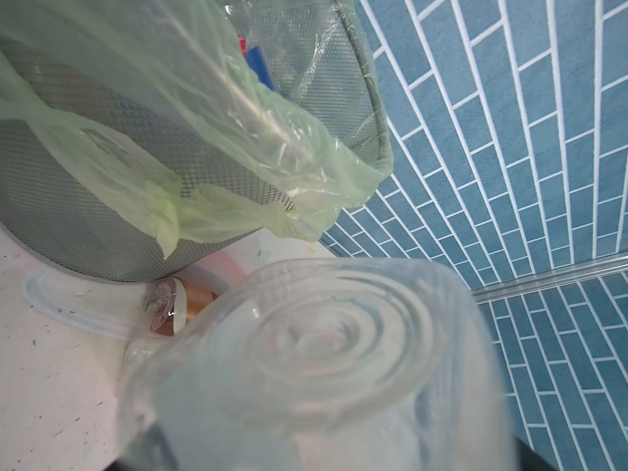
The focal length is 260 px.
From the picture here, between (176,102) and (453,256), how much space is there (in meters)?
0.73

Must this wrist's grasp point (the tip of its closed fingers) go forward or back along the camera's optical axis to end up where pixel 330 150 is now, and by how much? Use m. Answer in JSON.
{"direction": "forward", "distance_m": 0.025}

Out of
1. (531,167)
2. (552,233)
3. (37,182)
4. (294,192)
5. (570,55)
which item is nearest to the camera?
(294,192)

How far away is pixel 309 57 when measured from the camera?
29.4cm

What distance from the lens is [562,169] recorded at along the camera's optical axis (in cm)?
45.8

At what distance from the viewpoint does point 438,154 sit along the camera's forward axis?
18.27 inches

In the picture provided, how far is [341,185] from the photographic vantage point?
0.12 m

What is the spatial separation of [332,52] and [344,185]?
0.722 ft

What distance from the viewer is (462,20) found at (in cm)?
33.1

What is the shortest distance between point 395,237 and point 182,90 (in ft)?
2.01

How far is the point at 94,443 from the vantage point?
236 millimetres

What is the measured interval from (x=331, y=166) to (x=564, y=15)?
0.41 m

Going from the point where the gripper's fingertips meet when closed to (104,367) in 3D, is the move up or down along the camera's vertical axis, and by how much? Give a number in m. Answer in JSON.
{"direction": "down", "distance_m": 0.065}

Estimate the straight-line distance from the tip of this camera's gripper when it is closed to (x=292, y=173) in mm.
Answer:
80

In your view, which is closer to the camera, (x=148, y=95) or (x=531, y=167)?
(x=148, y=95)

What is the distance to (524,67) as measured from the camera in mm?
356

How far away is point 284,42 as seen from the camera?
0.29 m

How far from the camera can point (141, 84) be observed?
0.08m

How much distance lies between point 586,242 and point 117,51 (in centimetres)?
86.3

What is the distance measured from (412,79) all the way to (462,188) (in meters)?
0.23

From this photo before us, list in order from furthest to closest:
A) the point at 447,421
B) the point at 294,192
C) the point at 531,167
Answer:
the point at 531,167, the point at 447,421, the point at 294,192

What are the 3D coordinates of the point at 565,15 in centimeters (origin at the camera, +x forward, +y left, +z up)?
(31.6, -29.1, 23.7)

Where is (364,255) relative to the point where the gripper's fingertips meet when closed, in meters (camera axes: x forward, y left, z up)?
(0.626, -0.137, 0.003)

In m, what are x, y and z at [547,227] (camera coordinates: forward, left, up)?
(0.565, -0.516, 0.015)

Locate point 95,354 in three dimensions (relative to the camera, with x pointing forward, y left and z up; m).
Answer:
(0.260, 0.215, -0.110)

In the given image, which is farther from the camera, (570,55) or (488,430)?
(570,55)

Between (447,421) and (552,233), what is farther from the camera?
(552,233)
